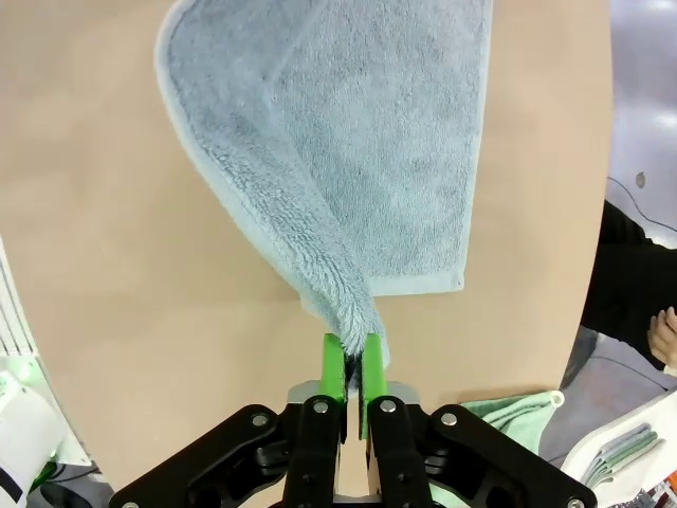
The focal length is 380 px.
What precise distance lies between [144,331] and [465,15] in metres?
0.380

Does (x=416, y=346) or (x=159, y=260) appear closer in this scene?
(x=159, y=260)

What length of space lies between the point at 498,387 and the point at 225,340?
1.003 feet

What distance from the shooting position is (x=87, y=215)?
258 millimetres

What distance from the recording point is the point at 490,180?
1.009 feet

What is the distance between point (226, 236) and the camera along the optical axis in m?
0.286

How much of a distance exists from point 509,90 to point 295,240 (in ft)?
0.834

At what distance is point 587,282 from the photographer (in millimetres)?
373

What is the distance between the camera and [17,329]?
0.409 metres

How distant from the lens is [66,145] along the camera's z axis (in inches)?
9.28

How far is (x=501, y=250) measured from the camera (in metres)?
0.334

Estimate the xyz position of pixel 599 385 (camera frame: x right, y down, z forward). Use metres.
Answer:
(1.522, 0.736, 1.788)

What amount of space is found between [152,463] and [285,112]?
39.4 cm

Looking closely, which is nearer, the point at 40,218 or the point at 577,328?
the point at 40,218

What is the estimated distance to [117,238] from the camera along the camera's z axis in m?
0.270

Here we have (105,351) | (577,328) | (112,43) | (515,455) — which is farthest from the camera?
(577,328)

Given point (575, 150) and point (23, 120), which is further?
point (575, 150)

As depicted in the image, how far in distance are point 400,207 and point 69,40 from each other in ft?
0.997

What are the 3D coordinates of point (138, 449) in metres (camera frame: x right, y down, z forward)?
(-0.225, 0.211, 0.348)

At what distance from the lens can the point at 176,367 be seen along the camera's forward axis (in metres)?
0.319

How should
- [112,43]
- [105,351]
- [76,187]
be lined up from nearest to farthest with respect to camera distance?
[112,43]
[76,187]
[105,351]

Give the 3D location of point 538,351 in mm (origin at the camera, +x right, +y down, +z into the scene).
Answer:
(232, 107, 394)

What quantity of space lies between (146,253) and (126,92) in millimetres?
127
